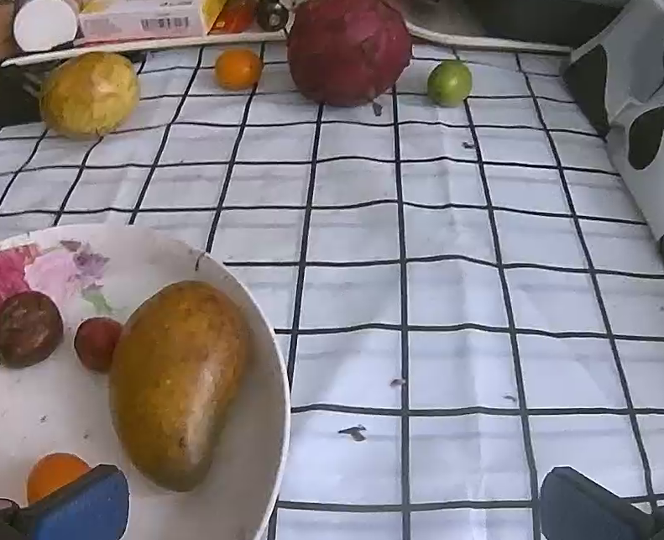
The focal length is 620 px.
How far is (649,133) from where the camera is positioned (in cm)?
30.7

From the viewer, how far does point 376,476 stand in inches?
8.49

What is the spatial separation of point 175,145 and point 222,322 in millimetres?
186

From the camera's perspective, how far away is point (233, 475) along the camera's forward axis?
202 mm

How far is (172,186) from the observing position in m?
0.338

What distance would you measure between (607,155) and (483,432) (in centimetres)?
20.9

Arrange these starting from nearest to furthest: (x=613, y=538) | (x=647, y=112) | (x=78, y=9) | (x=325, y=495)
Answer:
1. (x=613, y=538)
2. (x=325, y=495)
3. (x=647, y=112)
4. (x=78, y=9)

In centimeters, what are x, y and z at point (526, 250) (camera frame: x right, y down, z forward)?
(9.3, -1.0, 29.3)

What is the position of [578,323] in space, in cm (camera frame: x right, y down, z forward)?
(10.8, 2.2, 26.1)

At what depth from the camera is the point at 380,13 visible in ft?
1.140

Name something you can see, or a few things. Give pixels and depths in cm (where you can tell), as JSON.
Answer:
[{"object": "cluttered tray", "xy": [142, 46]}, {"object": "lime", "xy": [449, 81], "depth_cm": 37.4}, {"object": "mango", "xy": [180, 382], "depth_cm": 20.1}, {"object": "dark red round fruit", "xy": [350, 48], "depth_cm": 34.4}, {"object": "yellow fruit", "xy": [87, 94], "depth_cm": 34.6}, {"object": "floral white plate", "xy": [41, 432], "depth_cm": 22.5}]

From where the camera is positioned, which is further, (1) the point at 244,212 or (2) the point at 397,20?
(2) the point at 397,20

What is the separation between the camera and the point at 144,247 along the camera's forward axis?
26.4 centimetres

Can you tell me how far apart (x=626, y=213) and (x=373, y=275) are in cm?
14.8

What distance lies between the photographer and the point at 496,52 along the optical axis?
1.429 feet

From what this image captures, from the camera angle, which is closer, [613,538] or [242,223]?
[613,538]

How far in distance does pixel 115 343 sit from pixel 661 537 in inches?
8.34

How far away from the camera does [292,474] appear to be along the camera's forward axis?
21.7 cm
